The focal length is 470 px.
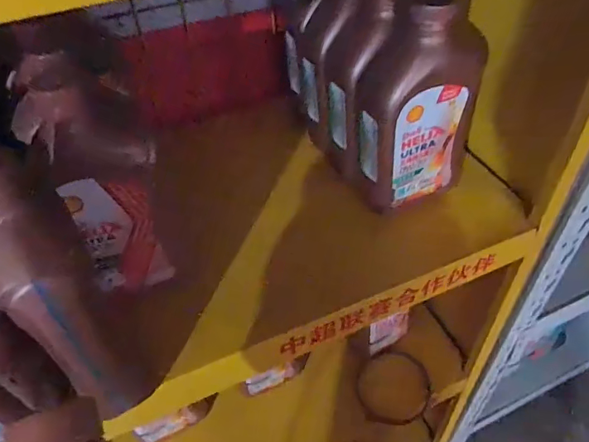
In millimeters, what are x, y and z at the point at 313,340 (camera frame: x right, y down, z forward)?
(19, 117, 455)

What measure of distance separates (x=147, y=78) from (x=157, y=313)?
21.0cm

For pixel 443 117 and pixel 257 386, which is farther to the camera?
pixel 257 386

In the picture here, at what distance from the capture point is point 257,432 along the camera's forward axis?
726 mm

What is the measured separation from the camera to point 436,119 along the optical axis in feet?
1.515

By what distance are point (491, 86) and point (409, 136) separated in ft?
0.490

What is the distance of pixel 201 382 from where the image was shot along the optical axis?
0.411 m

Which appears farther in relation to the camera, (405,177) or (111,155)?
(405,177)

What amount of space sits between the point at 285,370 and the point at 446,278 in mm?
367

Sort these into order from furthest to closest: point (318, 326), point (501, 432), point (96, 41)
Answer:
point (501, 432) > point (318, 326) > point (96, 41)

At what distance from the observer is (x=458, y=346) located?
0.742 meters

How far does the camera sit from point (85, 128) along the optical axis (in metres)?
0.370

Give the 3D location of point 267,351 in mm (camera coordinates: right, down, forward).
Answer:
(-25, 122, 435)

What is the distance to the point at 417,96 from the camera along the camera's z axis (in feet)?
1.416

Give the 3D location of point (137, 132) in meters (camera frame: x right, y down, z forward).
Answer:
(-0.133, -0.075, 0.401)

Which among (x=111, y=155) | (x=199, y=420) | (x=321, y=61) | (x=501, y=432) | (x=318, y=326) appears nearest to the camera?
(x=111, y=155)

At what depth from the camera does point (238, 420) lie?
0.726 m

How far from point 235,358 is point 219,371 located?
1.8 cm

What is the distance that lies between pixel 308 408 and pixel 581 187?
52.0 centimetres

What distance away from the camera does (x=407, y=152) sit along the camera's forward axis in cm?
47.3

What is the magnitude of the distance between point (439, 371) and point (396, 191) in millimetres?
402

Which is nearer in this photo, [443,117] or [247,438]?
[443,117]

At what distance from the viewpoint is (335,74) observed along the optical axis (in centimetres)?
51.0
